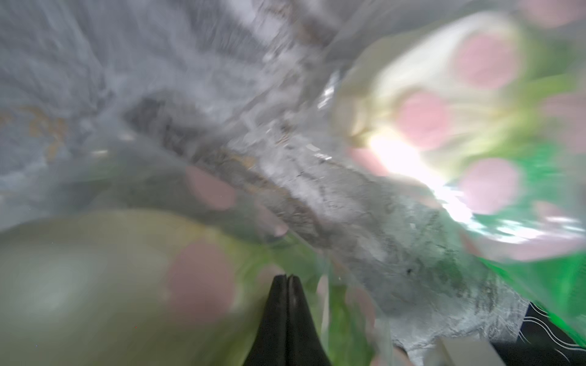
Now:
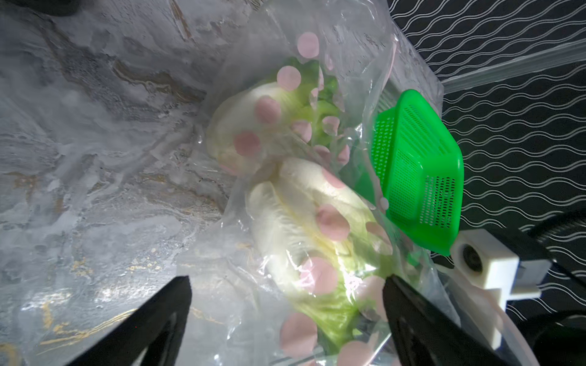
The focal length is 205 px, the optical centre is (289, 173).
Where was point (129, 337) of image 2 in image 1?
on the gripper
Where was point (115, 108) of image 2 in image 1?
[204, 26]
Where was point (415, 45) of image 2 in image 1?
out of view
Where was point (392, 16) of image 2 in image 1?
out of view
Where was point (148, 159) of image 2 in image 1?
[237, 126]
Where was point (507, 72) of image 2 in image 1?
out of view
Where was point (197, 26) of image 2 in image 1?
out of view
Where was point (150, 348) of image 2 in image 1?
on the gripper
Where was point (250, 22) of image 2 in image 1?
out of view
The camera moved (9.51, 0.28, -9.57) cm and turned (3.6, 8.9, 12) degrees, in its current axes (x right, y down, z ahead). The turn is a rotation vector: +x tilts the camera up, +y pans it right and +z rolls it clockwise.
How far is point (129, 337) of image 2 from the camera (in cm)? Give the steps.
In image 1: it moves with the camera, so can't triangulate
Depth by eye ~ 6.3 cm
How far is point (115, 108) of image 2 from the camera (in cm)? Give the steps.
In image 1: (204, 26)
Lens distortion: small, but non-square pixels can throw off triangulation
Depth by eye ~ 20.7 cm
